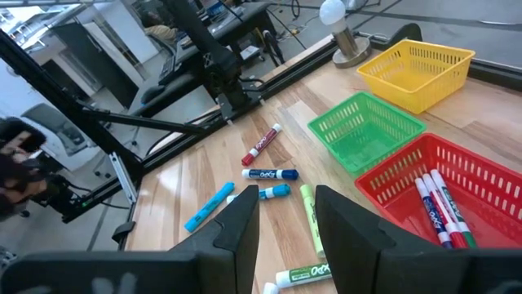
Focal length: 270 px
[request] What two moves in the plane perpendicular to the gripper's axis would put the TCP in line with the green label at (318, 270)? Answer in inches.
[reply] right by 2.2 and down by 7.3
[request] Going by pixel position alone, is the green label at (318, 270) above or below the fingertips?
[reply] below
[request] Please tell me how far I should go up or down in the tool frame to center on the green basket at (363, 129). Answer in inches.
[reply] down by 3.0
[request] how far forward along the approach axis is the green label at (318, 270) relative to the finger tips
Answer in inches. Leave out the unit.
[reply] 5.5
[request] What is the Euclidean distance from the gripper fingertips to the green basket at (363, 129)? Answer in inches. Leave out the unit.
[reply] 15.6
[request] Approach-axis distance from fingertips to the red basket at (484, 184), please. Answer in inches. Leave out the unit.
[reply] 5.8
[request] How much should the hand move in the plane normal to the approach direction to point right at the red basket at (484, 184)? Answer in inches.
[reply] right by 8.8 and down by 3.0
